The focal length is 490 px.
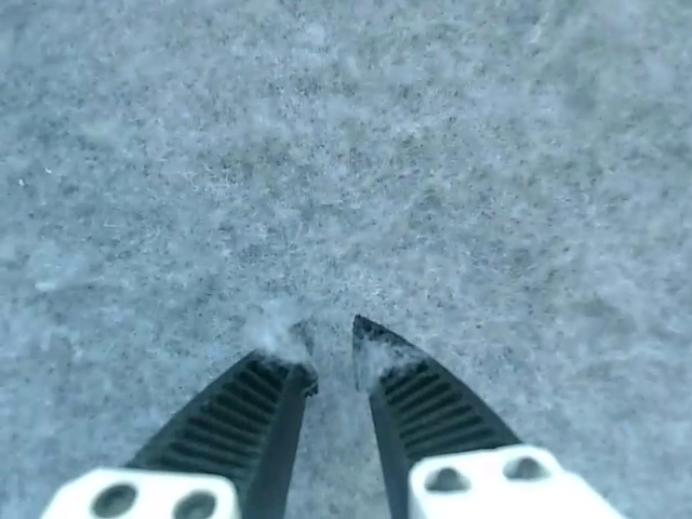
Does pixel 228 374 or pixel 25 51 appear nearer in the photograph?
pixel 228 374

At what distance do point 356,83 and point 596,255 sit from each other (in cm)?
8.0

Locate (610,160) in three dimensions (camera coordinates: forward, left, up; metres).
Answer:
(0.130, -0.070, 0.026)

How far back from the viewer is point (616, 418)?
126 mm

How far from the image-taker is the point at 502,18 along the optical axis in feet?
0.44

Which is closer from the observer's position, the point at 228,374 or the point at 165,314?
the point at 228,374

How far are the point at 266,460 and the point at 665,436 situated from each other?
10.3 centimetres

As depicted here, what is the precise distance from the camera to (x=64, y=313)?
0.14 meters

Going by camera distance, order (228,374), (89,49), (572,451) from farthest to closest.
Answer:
(89,49)
(572,451)
(228,374)

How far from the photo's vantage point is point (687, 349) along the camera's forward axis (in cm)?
12.5

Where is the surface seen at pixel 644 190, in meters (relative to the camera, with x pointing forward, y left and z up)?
(0.129, -0.078, 0.018)

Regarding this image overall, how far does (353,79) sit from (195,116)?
0.154 ft

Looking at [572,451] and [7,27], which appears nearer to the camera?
[572,451]

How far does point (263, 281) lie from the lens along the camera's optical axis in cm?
13.7

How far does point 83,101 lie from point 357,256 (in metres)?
0.09

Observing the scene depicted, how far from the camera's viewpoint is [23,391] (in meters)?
0.14

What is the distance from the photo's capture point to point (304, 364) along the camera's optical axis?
0.12m

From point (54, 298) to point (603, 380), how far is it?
153mm

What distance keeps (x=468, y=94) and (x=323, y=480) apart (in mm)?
112

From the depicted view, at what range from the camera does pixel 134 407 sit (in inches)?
5.41

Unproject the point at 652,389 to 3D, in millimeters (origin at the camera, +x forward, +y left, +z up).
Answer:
(126, -78, -34)

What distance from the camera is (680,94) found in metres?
0.13

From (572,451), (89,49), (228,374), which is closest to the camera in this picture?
(228,374)
